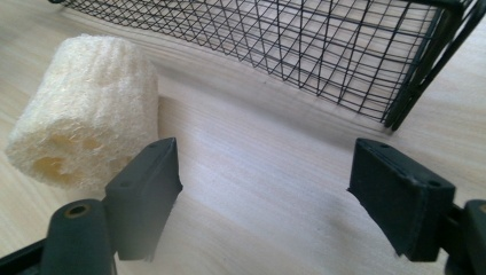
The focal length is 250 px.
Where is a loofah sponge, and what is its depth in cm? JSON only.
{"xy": [85, 128], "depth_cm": 10.8}
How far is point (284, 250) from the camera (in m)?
0.12
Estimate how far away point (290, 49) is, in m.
0.18
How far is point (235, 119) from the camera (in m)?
0.17
